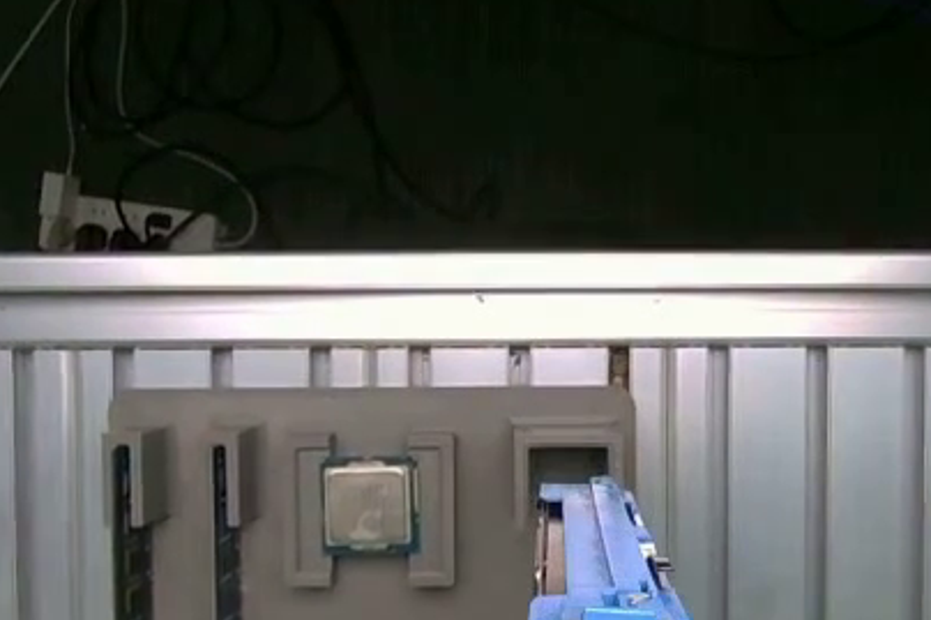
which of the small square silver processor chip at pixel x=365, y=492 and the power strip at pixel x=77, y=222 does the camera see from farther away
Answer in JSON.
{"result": "power strip"}
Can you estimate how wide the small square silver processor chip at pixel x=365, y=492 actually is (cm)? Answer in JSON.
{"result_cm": 3}
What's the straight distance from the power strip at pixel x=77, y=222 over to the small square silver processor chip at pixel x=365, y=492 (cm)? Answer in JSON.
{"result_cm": 101}
